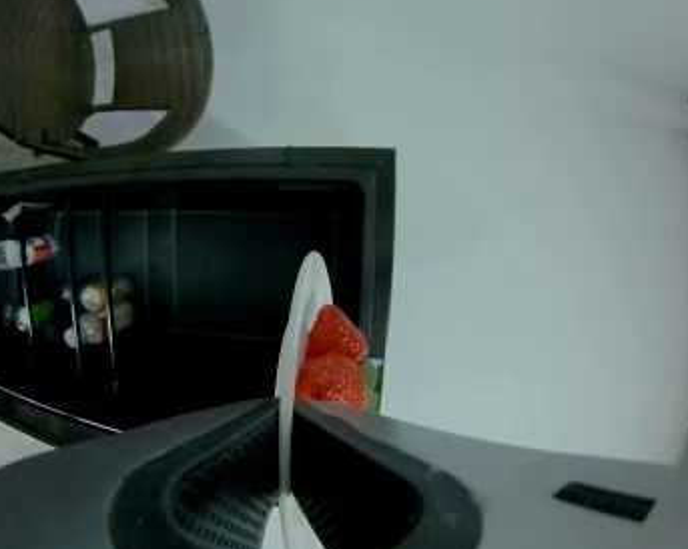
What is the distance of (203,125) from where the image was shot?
2.560 feet

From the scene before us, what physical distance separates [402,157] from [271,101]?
1.368ft

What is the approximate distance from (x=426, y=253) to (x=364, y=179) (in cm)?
62.5

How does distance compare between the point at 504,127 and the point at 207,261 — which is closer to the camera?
the point at 207,261

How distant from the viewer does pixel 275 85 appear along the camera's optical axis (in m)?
0.779

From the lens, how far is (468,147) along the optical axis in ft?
2.835

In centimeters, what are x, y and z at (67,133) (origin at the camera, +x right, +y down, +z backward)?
(-63.1, -33.1, -47.7)

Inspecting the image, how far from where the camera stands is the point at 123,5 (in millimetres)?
484

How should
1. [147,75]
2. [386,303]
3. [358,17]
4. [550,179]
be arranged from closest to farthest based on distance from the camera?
[386,303] → [147,75] → [358,17] → [550,179]

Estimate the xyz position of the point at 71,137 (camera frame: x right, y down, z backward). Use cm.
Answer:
(-63.7, -32.9, -49.6)

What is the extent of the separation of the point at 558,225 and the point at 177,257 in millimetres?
1102

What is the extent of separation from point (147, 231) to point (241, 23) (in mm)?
701

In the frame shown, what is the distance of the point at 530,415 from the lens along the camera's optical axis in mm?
944

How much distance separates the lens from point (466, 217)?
88.7cm

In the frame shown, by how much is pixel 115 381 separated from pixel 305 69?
3.002 ft

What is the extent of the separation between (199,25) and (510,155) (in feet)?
3.170

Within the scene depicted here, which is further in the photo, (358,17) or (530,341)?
(530,341)

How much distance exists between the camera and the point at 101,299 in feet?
1.648

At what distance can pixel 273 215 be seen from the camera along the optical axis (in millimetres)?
592

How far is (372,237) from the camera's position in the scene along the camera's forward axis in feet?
1.036

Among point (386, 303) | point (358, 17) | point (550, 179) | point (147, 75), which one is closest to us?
point (386, 303)

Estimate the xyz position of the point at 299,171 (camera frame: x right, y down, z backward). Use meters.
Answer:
(-0.044, -0.107, -0.301)

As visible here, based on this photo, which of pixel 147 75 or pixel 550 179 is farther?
pixel 550 179
